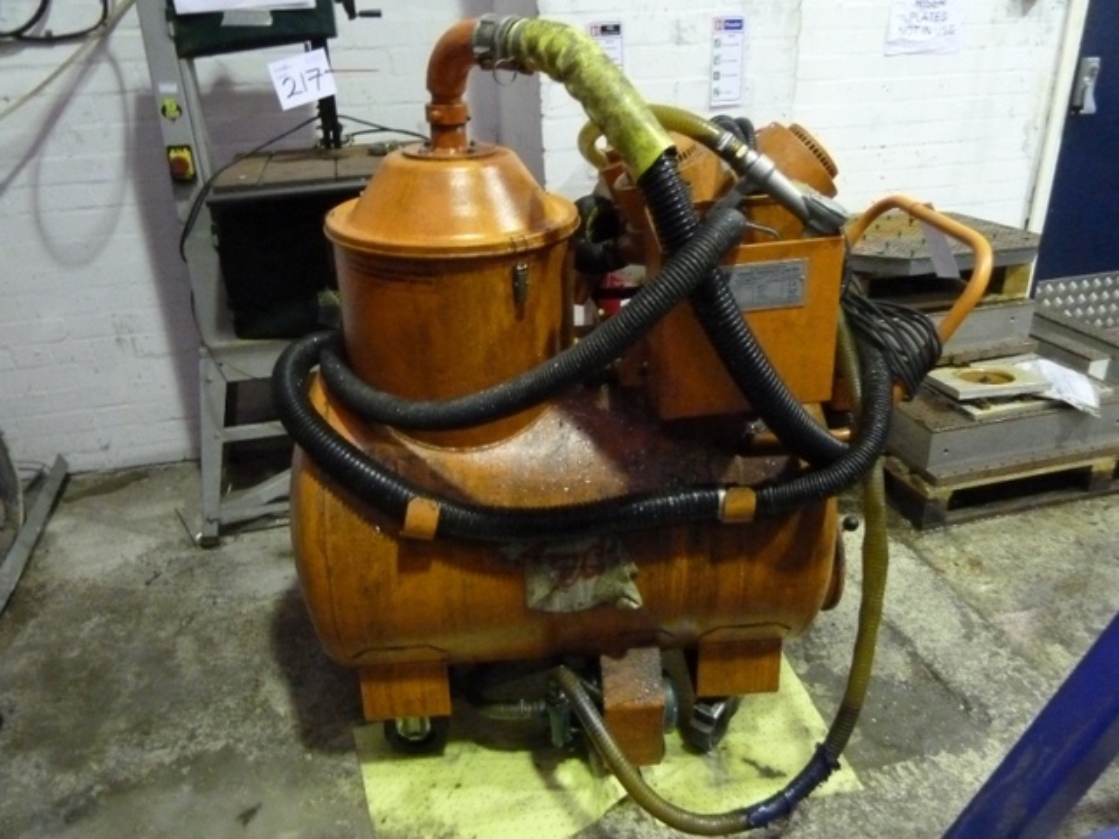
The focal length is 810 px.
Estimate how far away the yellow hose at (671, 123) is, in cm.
133.9
